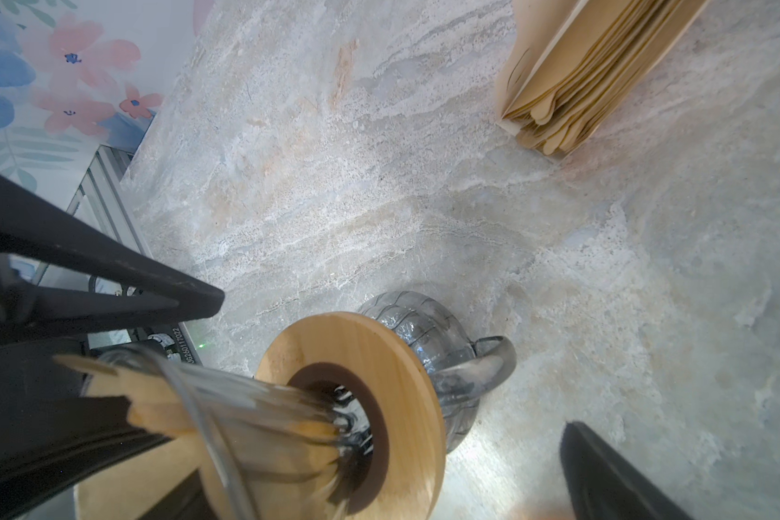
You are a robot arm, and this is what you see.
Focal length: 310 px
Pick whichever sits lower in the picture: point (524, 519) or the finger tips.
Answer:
point (524, 519)
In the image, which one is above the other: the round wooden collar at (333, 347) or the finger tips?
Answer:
the round wooden collar at (333, 347)
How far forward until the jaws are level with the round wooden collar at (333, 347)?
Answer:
about 5 centimetres
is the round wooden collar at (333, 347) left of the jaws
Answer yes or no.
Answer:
yes
